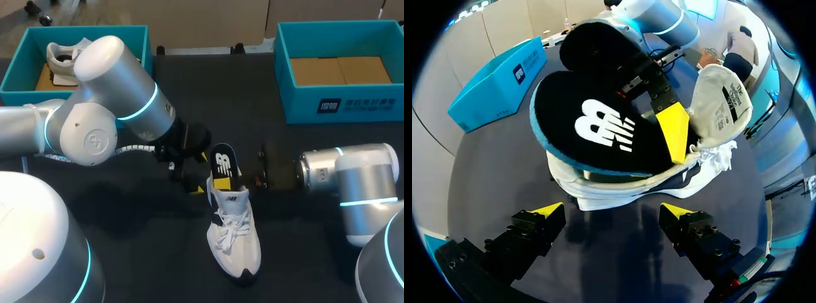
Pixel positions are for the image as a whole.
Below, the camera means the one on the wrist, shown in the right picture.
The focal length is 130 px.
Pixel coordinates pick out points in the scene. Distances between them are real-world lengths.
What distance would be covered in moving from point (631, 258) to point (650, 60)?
24.0 cm

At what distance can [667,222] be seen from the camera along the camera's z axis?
0.09m

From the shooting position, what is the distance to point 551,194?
190 mm

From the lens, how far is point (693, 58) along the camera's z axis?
889mm

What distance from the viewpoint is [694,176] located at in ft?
0.51

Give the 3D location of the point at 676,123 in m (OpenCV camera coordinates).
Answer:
(0.043, -0.021, 0.082)

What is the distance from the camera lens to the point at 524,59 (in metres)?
0.27

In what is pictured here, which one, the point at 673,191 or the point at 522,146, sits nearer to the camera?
the point at 673,191

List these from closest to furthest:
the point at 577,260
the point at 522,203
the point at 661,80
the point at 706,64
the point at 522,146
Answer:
1. the point at 661,80
2. the point at 577,260
3. the point at 522,203
4. the point at 522,146
5. the point at 706,64

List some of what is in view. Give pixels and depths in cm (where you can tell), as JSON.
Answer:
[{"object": "insole", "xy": [602, 126]}, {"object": "shoe", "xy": [620, 186], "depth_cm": 11.3}]

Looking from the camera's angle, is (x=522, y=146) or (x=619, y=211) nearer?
(x=619, y=211)

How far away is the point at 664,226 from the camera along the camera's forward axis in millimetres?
99

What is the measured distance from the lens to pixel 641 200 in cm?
18.6

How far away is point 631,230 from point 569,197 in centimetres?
10.4

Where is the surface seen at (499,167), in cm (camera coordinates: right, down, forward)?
(-24.3, 2.8, 20.9)

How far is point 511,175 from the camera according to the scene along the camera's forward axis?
7.96 inches

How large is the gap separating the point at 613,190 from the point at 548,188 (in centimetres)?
13.5
